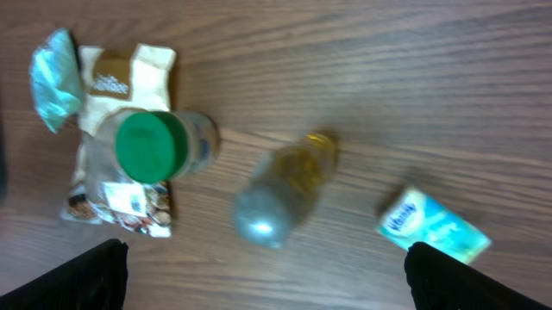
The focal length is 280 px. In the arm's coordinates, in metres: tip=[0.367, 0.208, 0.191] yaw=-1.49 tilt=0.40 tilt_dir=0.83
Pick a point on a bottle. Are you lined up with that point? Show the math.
Bottle: at (274, 202)
Going straight down, the gripper lands at: (301, 208)
Offset right in the image ≈ -0.010 m
Offset up in the image ≈ 0.007 m
Image right, in the arm's axes = (cos(yaw), sin(yaw)) = (cos(-1.49), sin(-1.49)) = (0.081, -0.997)
Image up, in the arm's axes = (-sin(yaw), cos(yaw)) = (0.997, 0.081)
Move = offset right × image right + offset up × image up = -0.010 × (0.081, -0.997) + 0.007 × (0.997, 0.081) = (0.006, 0.011) m
New position = tip + move = (0.367, 0.208) + (0.006, 0.011) = (0.373, 0.219) m
Length of the move = √(0.006² + 0.011²) = 0.013 m
Lined up (within 0.02 m)? 0.013 < 0.02, so yes
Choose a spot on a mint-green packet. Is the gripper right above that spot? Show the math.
Mint-green packet: at (417, 220)
Going straight down, the gripper lands at: (301, 208)
Offset right in the image ≈ 0.079 m
Offset up in the image ≈ -0.043 m
Image right, in the arm's axes = (cos(yaw), sin(yaw)) = (cos(-1.49), sin(-1.49)) = (0.081, -0.997)
Image up, in the arm's axes = (-sin(yaw), cos(yaw)) = (0.997, 0.081)
Move = offset right × image right + offset up × image up = 0.079 × (0.081, -0.997) + (-0.043) × (0.997, 0.081) = (-0.036, -0.082) m
New position = tip + move = (0.367, 0.208) + (-0.036, -0.082) = (0.331, 0.126) m
Length of the move = √((-0.036)² + (-0.082)²) = 0.090 m
Lined up (within 0.02 m)? 0.090 ≥ 0.02, so no
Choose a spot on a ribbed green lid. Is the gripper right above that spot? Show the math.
Ribbed green lid: at (152, 136)
Going straight down, the gripper lands at: (301, 208)
Offset right in the image ≈ -0.145 m
Offset up in the image ≈ 0.028 m
Image right, in the arm's axes = (cos(yaw), sin(yaw)) = (cos(-1.49), sin(-1.49)) = (0.081, -0.997)
Image up, in the arm's axes = (-sin(yaw), cos(yaw)) = (0.997, 0.081)
Move = offset right × image right + offset up × image up = -0.145 × (0.081, -0.997) + 0.028 × (0.997, 0.081) = (0.016, 0.147) m
New position = tip + move = (0.367, 0.208) + (0.016, 0.147) = (0.383, 0.355) m
Length of the move = √(0.016² + 0.147²) = 0.148 m
Lined up (within 0.02 m)? 0.148 ≥ 0.02, so no
